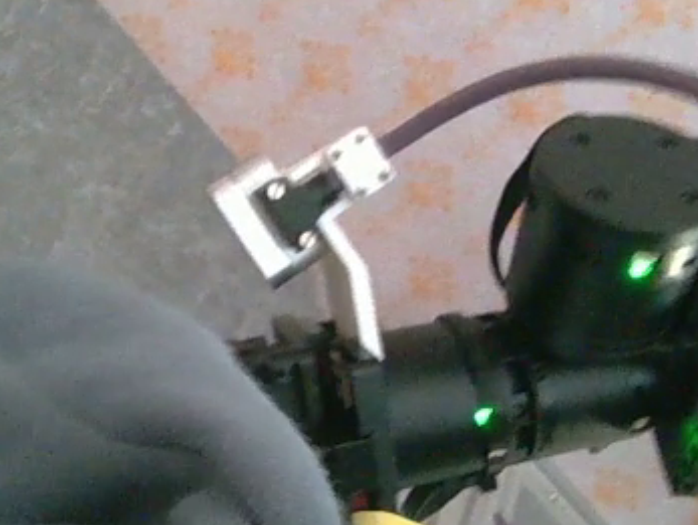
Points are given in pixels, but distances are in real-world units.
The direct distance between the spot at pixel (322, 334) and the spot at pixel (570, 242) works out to 9.3 centimetres.
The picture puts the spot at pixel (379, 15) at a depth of 67.4 centimetres.
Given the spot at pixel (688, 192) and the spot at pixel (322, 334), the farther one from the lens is the spot at pixel (322, 334).
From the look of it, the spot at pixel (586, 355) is 25.7 centimetres from the camera.
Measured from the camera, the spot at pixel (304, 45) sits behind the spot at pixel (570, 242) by 47.8 centimetres.
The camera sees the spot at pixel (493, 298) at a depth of 74.8 centimetres.
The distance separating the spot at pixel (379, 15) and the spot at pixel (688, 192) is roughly 48.8 centimetres.
